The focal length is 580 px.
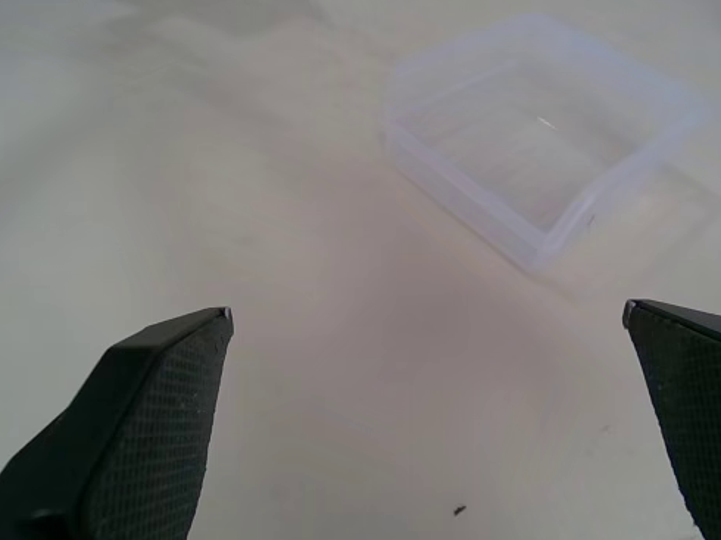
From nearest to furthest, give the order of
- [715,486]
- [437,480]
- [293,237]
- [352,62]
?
[715,486] < [437,480] < [293,237] < [352,62]

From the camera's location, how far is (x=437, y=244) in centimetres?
22.9

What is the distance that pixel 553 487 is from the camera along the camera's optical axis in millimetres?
164

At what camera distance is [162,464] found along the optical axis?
2.89 inches

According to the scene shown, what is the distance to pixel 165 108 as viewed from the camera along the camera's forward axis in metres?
0.28

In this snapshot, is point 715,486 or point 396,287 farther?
point 396,287

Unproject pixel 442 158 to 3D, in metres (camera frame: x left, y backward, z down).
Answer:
(-0.037, -0.262, -0.051)

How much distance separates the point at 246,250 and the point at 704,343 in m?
0.17

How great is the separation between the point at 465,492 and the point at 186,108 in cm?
21.9

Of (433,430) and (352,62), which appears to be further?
(352,62)

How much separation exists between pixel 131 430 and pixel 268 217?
6.79 inches

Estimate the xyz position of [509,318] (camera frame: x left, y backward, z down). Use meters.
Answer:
(-0.054, -0.208, 0.018)

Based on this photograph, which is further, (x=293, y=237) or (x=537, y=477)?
(x=293, y=237)

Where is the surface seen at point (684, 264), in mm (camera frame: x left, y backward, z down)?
(-134, -231, -2)

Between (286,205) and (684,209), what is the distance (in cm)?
17.7

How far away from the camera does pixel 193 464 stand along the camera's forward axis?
3.33 inches

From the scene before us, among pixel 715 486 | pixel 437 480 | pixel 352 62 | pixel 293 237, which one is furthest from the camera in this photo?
pixel 352 62

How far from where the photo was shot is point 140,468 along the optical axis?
68 mm

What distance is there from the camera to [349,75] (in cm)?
30.7

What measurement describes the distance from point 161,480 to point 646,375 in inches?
3.03

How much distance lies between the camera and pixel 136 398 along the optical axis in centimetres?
6.9

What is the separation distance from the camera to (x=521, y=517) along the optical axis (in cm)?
15.9
